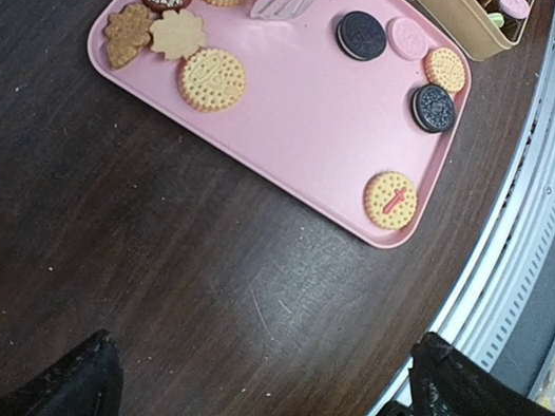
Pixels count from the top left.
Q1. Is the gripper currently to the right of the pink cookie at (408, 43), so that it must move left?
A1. no

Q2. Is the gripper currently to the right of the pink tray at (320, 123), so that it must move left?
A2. no

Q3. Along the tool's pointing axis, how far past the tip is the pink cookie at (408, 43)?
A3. Around 26.2 cm forward.

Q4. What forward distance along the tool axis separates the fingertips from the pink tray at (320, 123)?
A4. That'd be 20.8 cm.

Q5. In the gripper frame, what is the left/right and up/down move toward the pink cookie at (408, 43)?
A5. Move the gripper 13.4 cm right and 7.4 cm up.

